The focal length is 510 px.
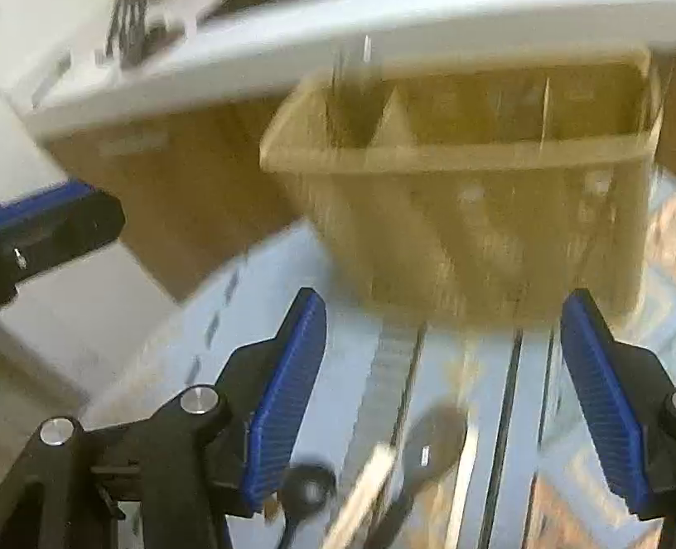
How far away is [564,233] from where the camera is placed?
211 millimetres

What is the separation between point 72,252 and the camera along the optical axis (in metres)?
0.151

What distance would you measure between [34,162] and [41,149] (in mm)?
25

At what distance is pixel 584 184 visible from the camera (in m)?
0.182

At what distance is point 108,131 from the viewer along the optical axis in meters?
0.615

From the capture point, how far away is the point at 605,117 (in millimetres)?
218

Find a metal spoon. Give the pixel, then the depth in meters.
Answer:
(433, 449), 0.274 meters

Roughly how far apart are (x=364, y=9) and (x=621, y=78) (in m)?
0.274

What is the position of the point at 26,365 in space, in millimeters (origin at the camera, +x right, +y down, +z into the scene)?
(-556, 183, 775)

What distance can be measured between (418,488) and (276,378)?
0.203 m

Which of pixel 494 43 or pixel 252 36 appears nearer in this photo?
pixel 494 43

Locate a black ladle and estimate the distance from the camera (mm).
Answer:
[305, 494], 285 mm

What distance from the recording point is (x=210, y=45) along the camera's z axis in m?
0.483

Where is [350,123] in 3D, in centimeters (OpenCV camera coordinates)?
(0.6, -8.7, 28.9)

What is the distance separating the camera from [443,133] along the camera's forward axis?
0.273 meters

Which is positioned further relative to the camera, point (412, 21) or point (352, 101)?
point (412, 21)

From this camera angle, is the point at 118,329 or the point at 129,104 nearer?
the point at 129,104

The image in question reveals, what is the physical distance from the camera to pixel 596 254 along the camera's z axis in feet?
0.713

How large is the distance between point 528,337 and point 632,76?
163mm
